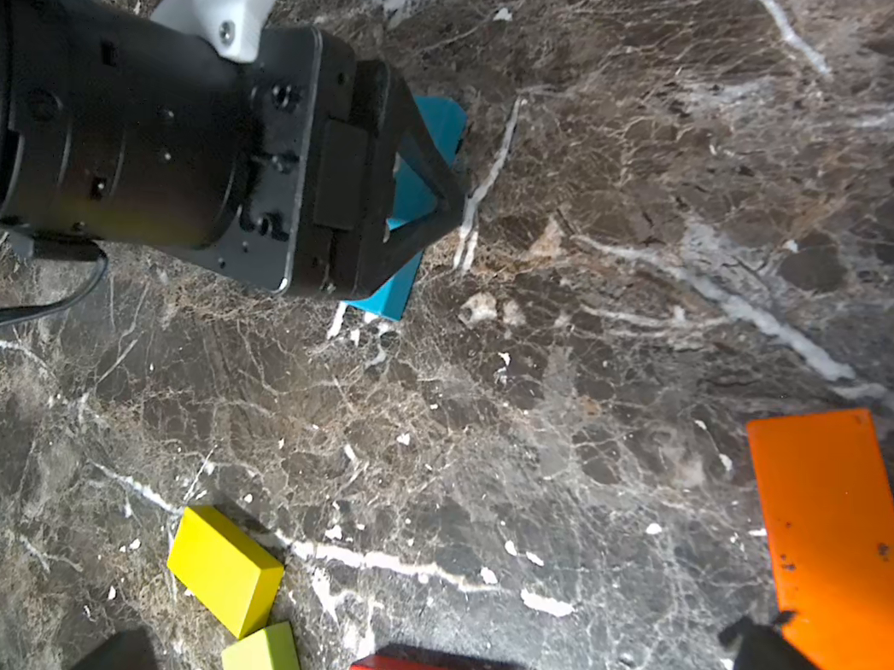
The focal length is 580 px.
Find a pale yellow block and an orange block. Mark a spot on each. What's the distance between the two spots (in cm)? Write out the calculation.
Pale yellow block: at (227, 570), depth ≈ 25.9 cm
Orange block: at (847, 596), depth ≈ 14.2 cm
Difference in the image plane ≈ 19.9 cm
Depth difference = 25.9 - 14.2 = 11.7 cm
Total distance = √(difference in the image plane² + depth difference²) = √(19.9² + 11.7²) = 23.1 cm
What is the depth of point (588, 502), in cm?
19.4
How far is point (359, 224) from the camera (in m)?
0.17
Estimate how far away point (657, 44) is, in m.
0.21
